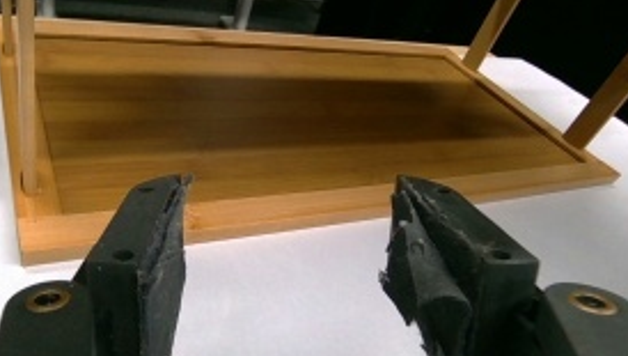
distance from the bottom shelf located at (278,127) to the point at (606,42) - 110.5 centimetres.
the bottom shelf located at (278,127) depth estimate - 34.6 centimetres.
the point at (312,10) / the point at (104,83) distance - 241.2 centimetres.
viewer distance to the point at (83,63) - 32.9 centimetres.
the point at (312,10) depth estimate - 259.2 centimetres.
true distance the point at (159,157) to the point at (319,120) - 13.5 centimetres.
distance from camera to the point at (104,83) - 31.7 centimetres.
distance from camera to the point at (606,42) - 119.1 centimetres.
